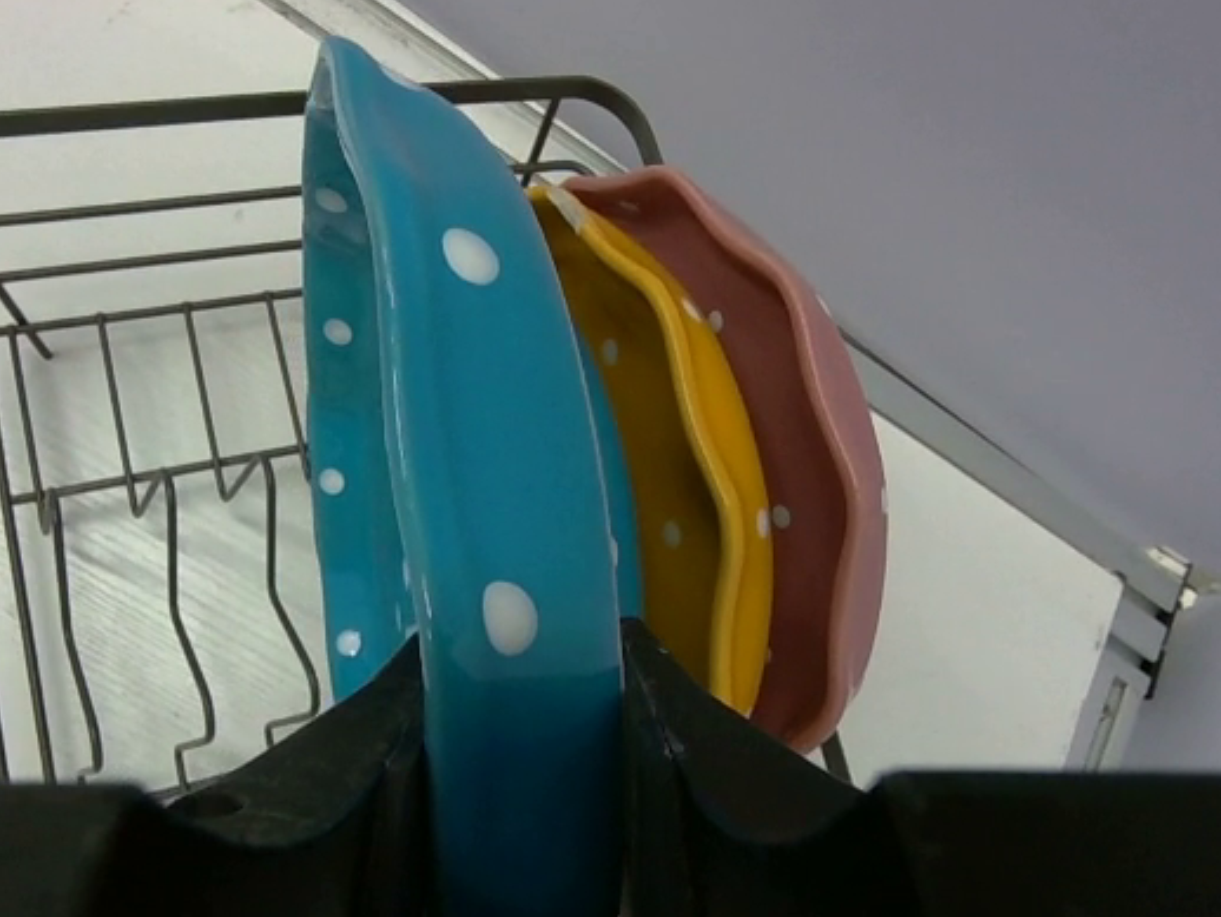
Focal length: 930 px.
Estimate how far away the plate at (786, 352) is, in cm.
22.9
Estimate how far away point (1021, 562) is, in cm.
44.1
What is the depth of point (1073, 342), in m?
0.390
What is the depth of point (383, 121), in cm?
12.7
